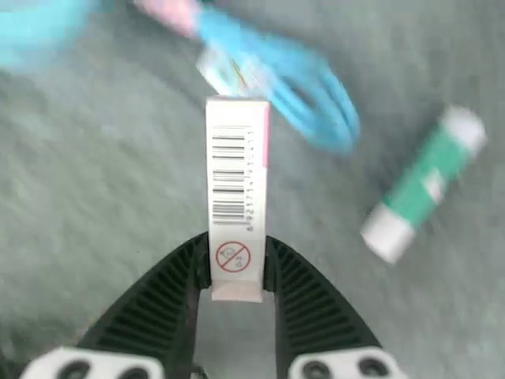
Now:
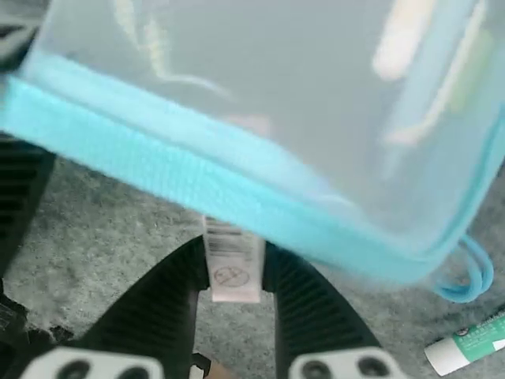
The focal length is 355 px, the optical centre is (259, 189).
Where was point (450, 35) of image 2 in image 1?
out of view
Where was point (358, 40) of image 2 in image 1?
out of view
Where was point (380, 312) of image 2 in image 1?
[281, 188]
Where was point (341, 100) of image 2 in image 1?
out of view
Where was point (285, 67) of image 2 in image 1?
out of view
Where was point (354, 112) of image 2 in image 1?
out of view
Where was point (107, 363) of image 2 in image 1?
on the gripper
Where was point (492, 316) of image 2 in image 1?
[411, 156]
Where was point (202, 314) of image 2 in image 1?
[83, 251]
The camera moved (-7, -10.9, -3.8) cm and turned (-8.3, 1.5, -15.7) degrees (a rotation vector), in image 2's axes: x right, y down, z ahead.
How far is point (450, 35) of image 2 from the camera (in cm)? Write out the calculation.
In image 1: out of view, so can't triangulate
Estimated depth ~ 14.7 cm
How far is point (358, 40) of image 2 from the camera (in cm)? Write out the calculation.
In image 1: out of view, so can't triangulate
Estimated depth ~ 14.4 cm
